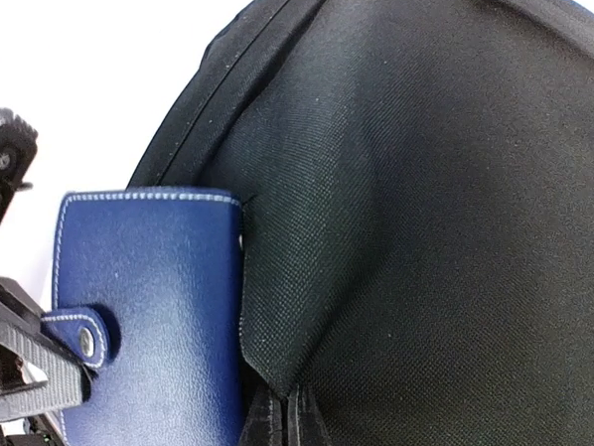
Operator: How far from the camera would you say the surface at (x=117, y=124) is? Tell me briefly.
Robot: 0.436 metres, roughly.
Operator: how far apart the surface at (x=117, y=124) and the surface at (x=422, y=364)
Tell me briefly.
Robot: roughly 0.487 metres
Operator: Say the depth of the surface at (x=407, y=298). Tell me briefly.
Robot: Roughly 0.114 metres.
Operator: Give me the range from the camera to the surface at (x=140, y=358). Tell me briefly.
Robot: About 0.099 metres from the camera.
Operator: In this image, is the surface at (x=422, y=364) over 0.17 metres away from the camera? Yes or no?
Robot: no
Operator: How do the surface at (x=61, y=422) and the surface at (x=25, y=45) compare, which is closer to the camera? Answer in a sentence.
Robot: The surface at (x=61, y=422) sits closer.
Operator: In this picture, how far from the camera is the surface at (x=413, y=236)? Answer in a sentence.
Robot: I'd estimate 0.121 metres.
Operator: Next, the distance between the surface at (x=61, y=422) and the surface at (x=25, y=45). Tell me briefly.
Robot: About 0.501 metres, straight-line.
